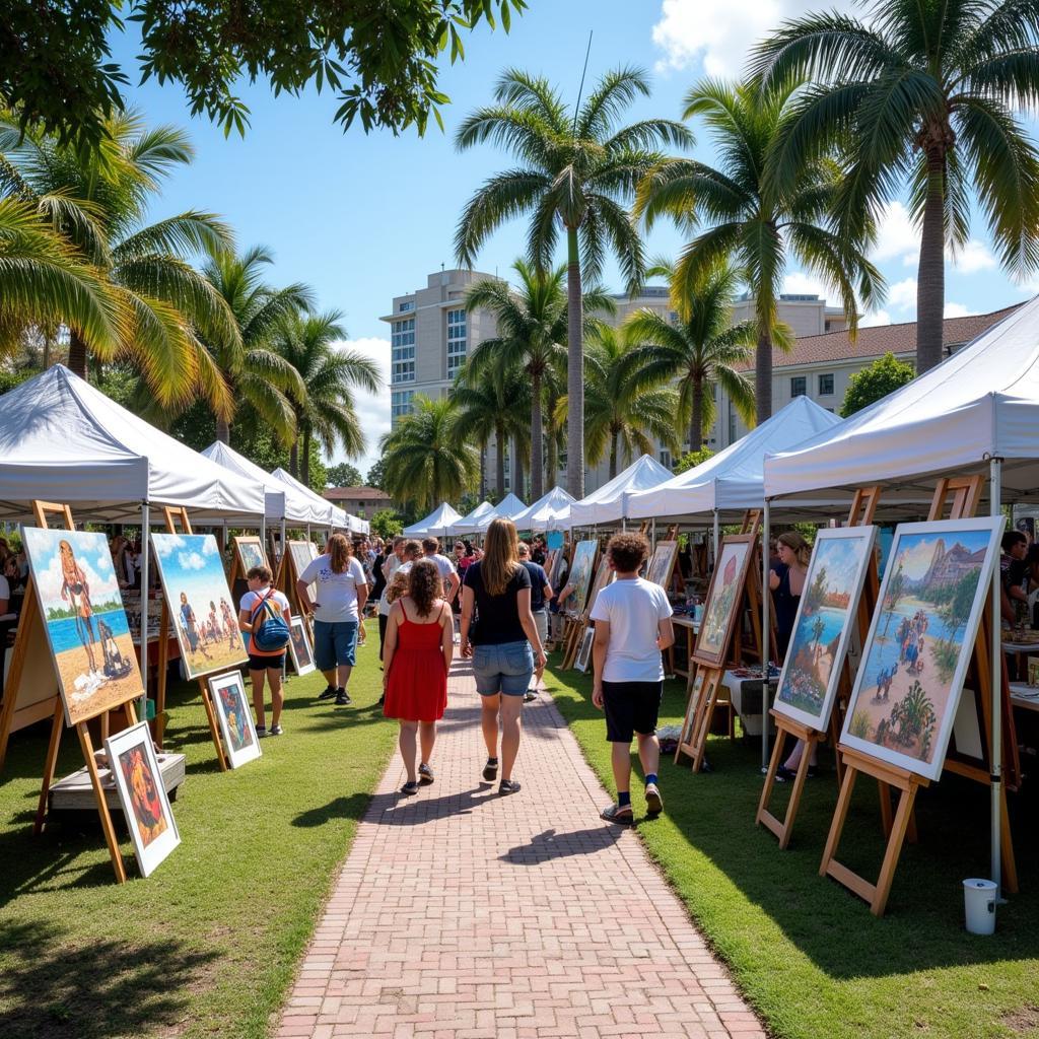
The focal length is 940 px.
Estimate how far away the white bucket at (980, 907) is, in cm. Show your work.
Opposite edges: (979, 878), (982, 936)
True span: about 27.7 cm
Span in pixels = sqrt((982 - 979)^2 + (936 - 878)^2) = 58 px
Distance = focal length * true span / span in pixels = 940 * 27.7 / 58 = 448.9 cm
